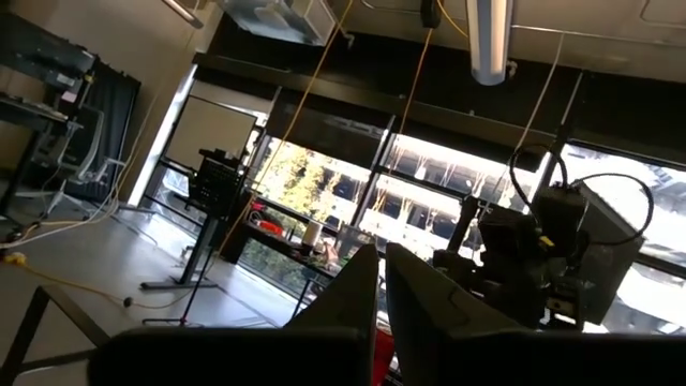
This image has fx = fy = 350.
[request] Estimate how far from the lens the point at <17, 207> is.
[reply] roughly 324 centimetres
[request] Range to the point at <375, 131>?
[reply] roughly 363 centimetres
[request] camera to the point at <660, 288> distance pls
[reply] roughly 271 centimetres
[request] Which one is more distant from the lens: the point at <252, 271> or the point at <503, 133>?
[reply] the point at <252, 271>
